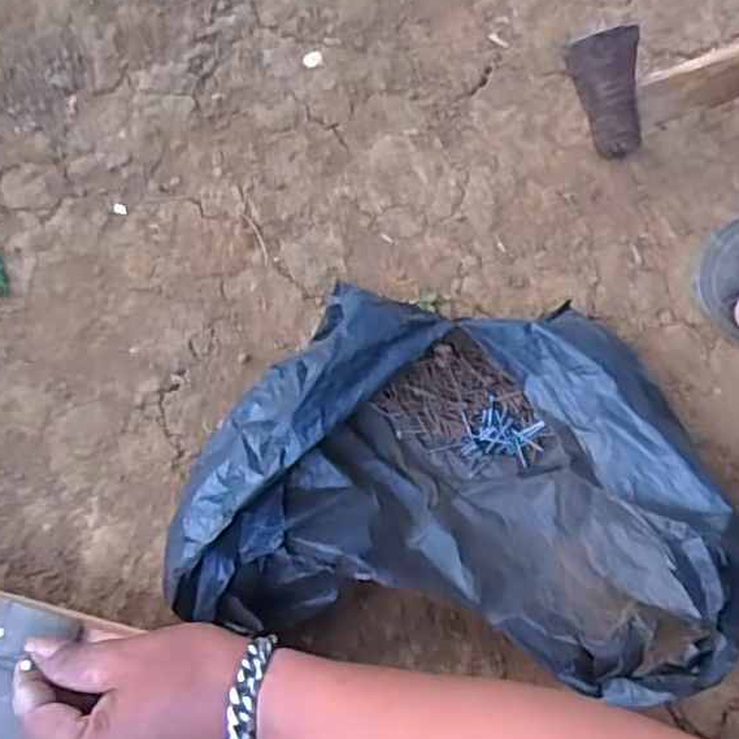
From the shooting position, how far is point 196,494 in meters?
0.42

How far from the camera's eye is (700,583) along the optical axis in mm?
382

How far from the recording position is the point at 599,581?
0.46 meters

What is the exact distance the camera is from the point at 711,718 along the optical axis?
47.3 centimetres

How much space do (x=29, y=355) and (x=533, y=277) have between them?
344 millimetres

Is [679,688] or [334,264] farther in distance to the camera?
[334,264]

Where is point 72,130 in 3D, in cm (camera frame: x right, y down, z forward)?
(-21.7, -17.4, 56.8)

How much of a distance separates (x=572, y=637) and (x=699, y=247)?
28.9 centimetres

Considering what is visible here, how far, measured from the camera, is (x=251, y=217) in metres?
0.54

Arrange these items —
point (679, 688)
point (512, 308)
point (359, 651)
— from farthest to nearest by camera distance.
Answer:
point (512, 308)
point (359, 651)
point (679, 688)

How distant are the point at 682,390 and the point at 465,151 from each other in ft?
0.74

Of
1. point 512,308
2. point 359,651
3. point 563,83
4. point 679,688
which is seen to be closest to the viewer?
point 679,688

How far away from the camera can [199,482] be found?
423mm

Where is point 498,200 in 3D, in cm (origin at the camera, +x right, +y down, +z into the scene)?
(9.0, -11.8, 55.2)

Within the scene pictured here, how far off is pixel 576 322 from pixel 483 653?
214 mm

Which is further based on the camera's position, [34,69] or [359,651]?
[34,69]

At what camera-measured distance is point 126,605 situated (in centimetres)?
46.6

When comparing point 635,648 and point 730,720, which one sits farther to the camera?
point 730,720

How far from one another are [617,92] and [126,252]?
347mm

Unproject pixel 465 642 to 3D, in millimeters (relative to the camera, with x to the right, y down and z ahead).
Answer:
(59, 168, 475)

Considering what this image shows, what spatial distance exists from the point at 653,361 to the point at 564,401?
0.11 meters

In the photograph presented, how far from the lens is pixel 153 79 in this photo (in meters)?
0.57

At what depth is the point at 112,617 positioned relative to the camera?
0.46 metres
